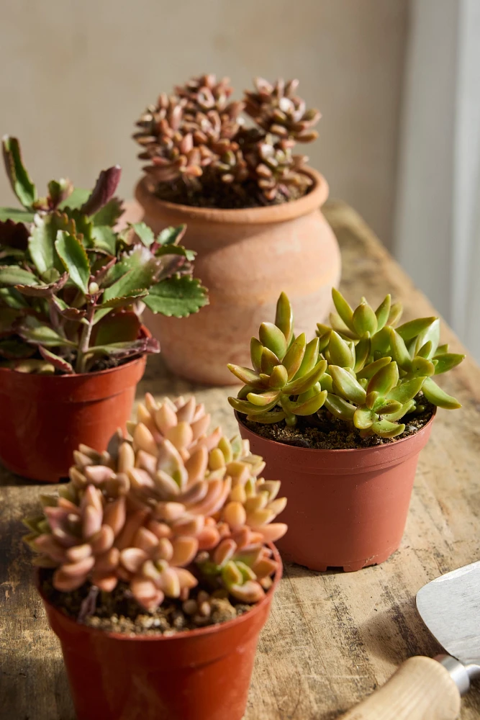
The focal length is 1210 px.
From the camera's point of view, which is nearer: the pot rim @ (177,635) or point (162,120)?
pot rim @ (177,635)
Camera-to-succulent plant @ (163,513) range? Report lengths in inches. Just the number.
20.7
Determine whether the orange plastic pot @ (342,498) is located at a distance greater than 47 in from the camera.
No.
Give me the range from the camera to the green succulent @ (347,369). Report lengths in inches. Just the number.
25.7
